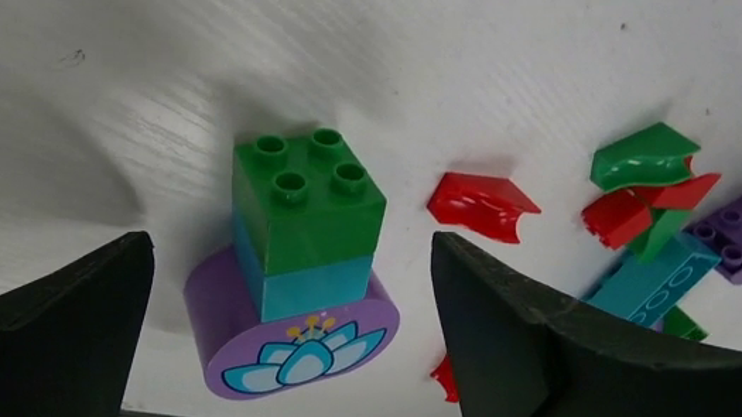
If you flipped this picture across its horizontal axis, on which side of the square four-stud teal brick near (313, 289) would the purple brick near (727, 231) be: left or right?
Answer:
right
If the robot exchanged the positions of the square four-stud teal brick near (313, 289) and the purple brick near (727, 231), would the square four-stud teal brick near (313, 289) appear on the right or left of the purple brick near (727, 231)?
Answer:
right
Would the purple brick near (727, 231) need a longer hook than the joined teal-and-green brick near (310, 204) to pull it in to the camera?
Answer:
yes
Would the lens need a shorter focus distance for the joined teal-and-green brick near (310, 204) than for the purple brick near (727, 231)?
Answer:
yes
